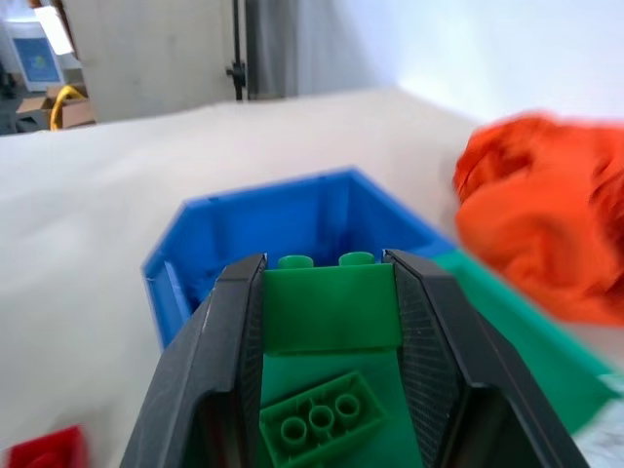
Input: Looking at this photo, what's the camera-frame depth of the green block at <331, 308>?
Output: about 8.9 centimetres
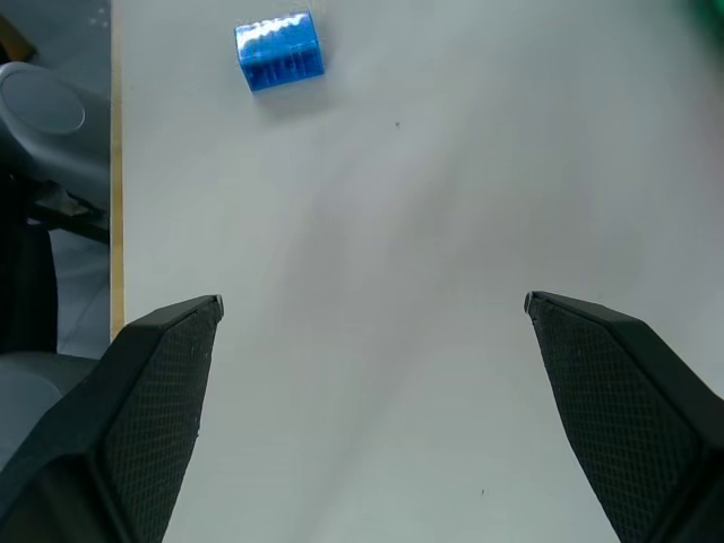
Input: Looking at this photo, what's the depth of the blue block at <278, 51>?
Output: about 17.4 centimetres
